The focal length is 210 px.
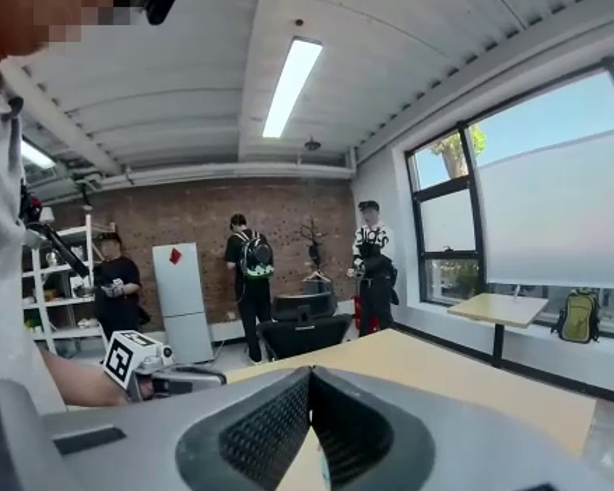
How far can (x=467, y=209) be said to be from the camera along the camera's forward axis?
2.08 m

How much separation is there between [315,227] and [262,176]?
1.17 meters

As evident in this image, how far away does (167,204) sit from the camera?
2807 mm

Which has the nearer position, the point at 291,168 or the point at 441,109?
the point at 441,109

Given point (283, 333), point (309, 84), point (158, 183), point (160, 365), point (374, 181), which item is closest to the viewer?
point (160, 365)

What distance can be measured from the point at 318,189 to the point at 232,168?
57.60 inches

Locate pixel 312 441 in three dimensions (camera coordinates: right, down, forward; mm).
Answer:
(12, 526, 436)

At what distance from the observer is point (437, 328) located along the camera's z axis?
7.563 feet

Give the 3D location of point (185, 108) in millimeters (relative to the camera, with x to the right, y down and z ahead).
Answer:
(-1289, -1479, 1909)

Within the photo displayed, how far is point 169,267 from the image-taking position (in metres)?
2.23

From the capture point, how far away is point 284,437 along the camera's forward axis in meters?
0.07

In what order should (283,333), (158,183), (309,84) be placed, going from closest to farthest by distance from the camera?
(283,333)
(309,84)
(158,183)

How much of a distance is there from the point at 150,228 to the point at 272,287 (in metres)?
2.02

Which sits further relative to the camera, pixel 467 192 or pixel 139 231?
pixel 139 231

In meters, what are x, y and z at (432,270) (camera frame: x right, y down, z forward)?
(1.742, 0.326, 2.651)

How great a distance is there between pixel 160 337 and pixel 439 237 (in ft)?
13.61

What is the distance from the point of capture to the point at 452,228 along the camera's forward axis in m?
2.31

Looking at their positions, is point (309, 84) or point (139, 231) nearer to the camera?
point (309, 84)

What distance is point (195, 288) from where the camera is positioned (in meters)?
2.32

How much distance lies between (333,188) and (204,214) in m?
2.16

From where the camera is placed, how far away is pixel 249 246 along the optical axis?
217.3cm

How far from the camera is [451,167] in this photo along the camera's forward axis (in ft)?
7.35

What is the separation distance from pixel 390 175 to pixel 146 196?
357.2 centimetres
